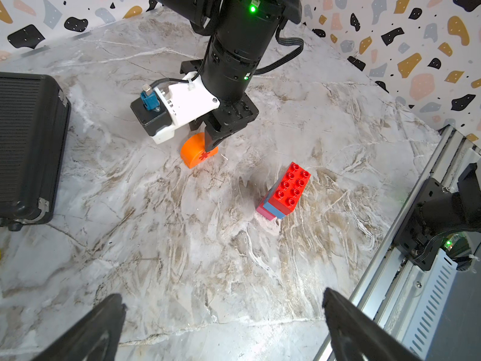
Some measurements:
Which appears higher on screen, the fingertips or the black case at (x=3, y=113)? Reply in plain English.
In the frame, the black case at (x=3, y=113) appears higher than the fingertips.
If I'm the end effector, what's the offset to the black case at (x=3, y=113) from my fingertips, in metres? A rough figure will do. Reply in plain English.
The end effector reaches the black case with its fingertips after moving 0.30 meters left, 0.05 meters up and 0.23 meters forward.
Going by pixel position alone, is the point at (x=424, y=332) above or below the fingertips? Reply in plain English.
The point at (x=424, y=332) appears below the fingertips in the 2D image.
